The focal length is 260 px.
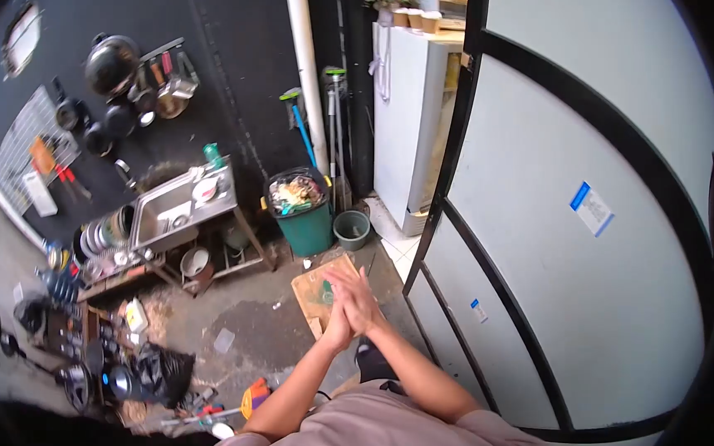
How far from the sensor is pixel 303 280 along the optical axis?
5.580 feet

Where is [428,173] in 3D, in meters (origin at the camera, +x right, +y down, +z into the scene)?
(0.395, -0.270, 1.355)

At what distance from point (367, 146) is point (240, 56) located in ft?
3.28

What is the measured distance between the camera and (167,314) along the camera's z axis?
58.30 inches

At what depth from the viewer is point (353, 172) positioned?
1821 mm

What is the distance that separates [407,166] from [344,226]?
2.182 feet

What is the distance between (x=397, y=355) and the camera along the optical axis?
16.77 inches

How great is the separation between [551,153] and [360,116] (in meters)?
1.25

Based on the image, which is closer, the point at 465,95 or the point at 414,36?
the point at 465,95

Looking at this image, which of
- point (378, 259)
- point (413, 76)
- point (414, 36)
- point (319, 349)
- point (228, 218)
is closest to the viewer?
point (319, 349)

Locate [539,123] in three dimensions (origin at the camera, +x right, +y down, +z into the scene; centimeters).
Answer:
(40.7, -21.0, 42.1)

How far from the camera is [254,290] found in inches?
65.03

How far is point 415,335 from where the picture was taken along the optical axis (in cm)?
141.1

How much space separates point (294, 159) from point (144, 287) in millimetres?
1685

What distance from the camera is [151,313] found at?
1.44 metres

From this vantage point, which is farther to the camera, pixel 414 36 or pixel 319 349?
pixel 414 36

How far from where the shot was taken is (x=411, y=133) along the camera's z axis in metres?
1.23

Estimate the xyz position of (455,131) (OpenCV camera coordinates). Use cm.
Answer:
(28.1, -25.3, 64.4)

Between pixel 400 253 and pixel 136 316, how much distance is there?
6.998 ft

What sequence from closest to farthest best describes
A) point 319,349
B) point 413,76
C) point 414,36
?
point 319,349 → point 414,36 → point 413,76

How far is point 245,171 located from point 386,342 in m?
1.48

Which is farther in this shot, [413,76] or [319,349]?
[413,76]

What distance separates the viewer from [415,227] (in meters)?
1.68
